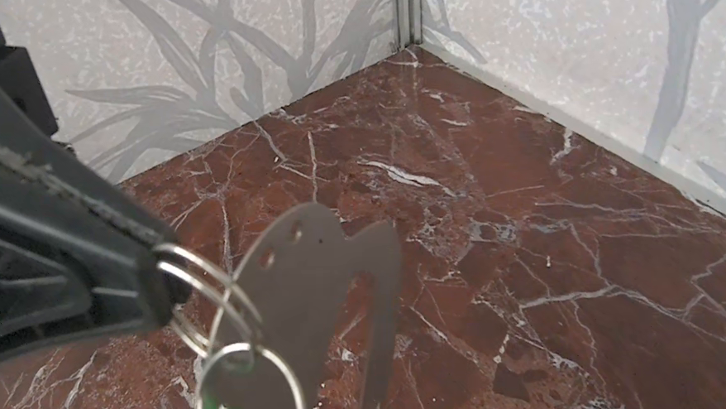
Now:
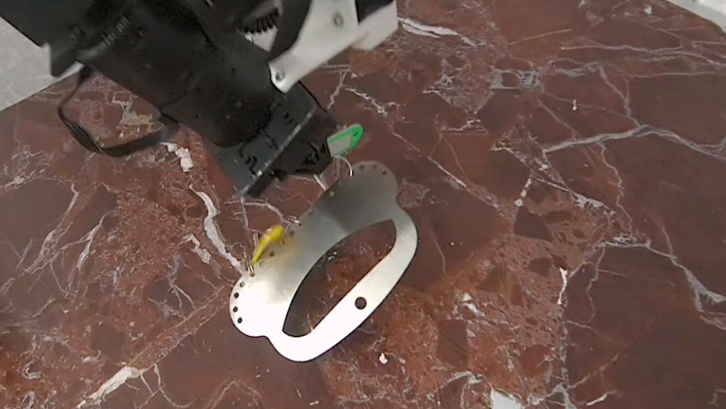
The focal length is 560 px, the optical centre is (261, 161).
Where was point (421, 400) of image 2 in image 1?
out of view
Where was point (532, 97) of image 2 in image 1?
[508, 251]
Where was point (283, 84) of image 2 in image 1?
moved
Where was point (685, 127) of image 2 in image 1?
[653, 289]
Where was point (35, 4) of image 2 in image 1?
moved
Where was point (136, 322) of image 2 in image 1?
out of view
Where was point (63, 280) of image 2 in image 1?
out of view
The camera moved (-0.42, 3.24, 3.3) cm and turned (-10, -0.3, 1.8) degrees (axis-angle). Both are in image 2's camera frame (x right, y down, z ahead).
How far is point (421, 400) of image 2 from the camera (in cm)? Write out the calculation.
In image 1: out of view, so can't triangulate
Depth by eye: about 36.0 cm
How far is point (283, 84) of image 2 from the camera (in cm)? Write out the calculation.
In image 1: it moved, so can't triangulate
Depth by eye: about 31.4 cm
